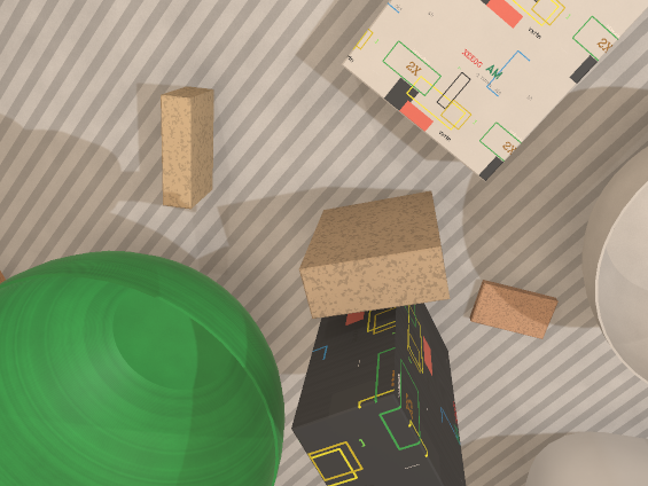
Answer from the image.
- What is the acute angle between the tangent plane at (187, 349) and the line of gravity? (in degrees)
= 90
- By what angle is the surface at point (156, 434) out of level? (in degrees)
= 47
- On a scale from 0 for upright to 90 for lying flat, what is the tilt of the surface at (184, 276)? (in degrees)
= 13
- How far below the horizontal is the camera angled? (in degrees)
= 66
